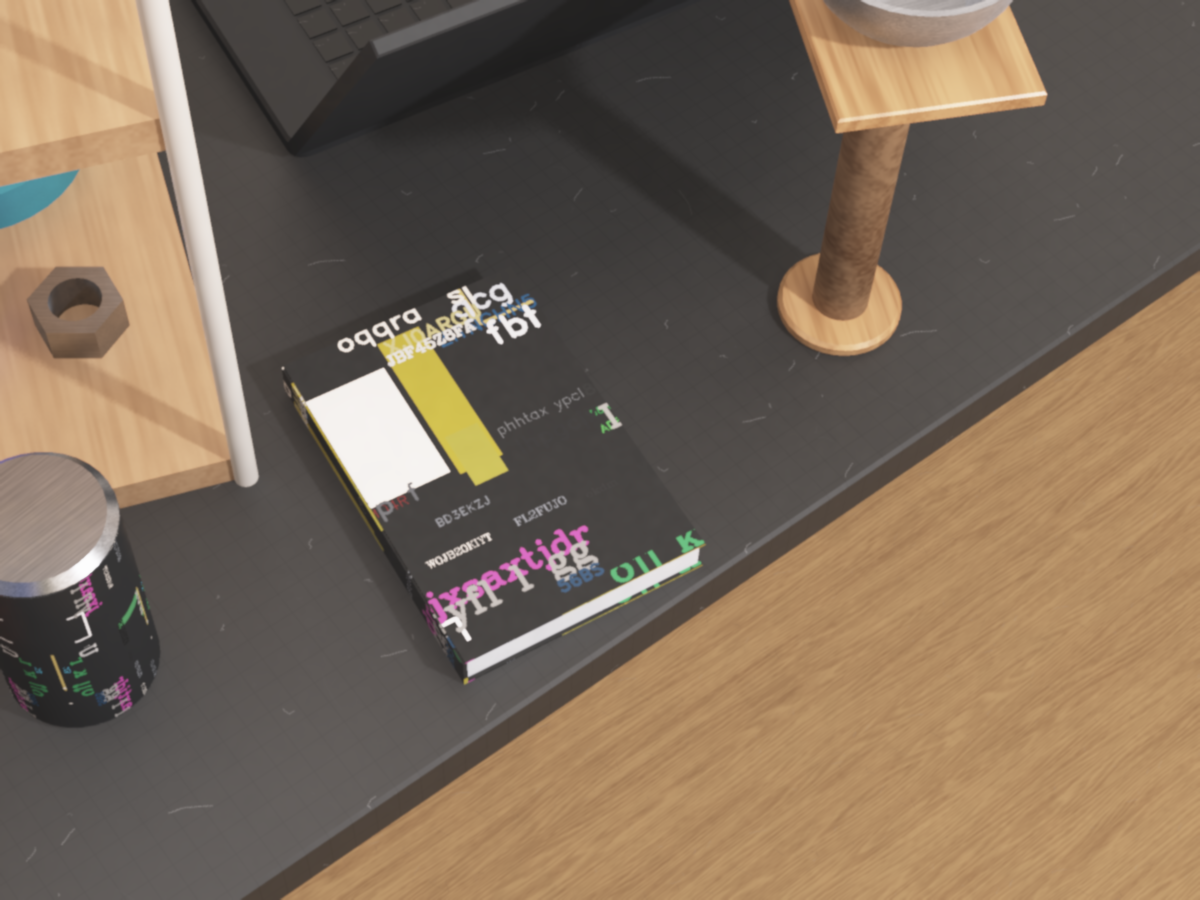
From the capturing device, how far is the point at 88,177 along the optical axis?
3.431 feet

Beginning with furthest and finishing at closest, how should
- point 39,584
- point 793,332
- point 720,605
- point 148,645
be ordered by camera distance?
point 720,605, point 793,332, point 148,645, point 39,584

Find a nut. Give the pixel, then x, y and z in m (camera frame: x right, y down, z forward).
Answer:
[75, 293], at (-0.247, -0.074, 0.995)

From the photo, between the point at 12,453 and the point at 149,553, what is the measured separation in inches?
3.06

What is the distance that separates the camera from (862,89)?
2.751ft

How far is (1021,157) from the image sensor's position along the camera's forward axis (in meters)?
1.096

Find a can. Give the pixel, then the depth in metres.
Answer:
(70,595), 0.811 metres

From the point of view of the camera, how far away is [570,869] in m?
1.811

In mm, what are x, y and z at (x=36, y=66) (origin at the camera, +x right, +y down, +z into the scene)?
(-208, -141, 779)

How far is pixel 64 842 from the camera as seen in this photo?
0.874m

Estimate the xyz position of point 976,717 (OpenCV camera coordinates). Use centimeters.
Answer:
(33.9, 24.1, 190.3)

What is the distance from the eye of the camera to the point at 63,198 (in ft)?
3.405

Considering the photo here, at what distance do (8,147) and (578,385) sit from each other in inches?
12.35

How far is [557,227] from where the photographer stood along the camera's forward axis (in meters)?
1.061

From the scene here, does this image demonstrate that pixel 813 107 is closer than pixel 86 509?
No

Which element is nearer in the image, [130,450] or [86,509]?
[86,509]

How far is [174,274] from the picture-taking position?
1.015m

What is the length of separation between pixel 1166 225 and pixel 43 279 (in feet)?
1.833

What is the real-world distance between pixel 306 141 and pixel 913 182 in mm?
309
